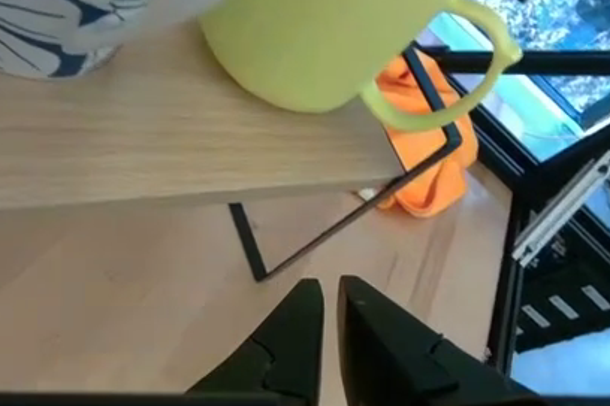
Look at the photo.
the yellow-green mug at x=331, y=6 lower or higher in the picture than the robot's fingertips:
higher
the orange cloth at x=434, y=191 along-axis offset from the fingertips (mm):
345
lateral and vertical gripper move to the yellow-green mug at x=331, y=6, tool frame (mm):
right: 7, up: 68
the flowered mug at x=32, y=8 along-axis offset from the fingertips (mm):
38
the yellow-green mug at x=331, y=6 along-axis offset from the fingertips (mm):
82
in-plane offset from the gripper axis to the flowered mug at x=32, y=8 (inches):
left: 2.9, up: 2.6
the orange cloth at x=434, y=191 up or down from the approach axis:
down
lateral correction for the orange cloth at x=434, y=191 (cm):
right: 13.4
